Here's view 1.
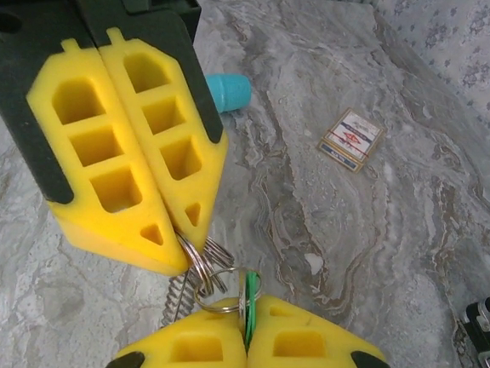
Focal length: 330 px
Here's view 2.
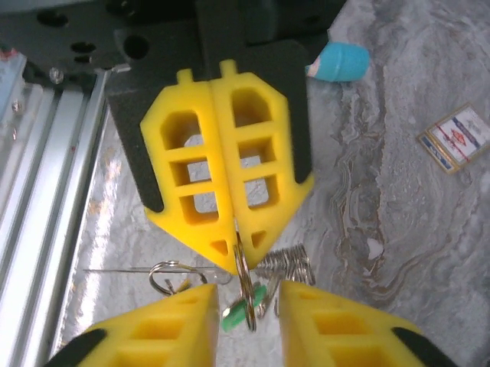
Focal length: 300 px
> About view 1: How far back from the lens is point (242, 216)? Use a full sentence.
The z-distance from the camera to point (242, 216) is 13.1 inches.
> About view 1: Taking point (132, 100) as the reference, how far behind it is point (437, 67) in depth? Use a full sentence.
The difference in camera distance, point (437, 67) minus point (132, 100), is 21.8 inches.
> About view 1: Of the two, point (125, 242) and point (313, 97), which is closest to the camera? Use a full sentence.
Of point (125, 242) and point (313, 97), the shallower in depth is point (125, 242).
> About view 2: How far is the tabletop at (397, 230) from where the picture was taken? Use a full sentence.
The camera sees the tabletop at (397, 230) at a depth of 12.7 inches.
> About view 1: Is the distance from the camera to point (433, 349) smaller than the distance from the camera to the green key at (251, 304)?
No.
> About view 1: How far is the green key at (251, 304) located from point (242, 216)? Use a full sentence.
The segment joining the green key at (251, 304) and point (242, 216) has a length of 10.0 inches.
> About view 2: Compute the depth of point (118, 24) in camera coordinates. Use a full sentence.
Point (118, 24) lies at roughly 2.9 inches from the camera.
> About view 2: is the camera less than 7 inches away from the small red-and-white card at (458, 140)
No.
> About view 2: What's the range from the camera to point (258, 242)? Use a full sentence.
Along the camera's viewing axis, point (258, 242) is 3.8 inches out.
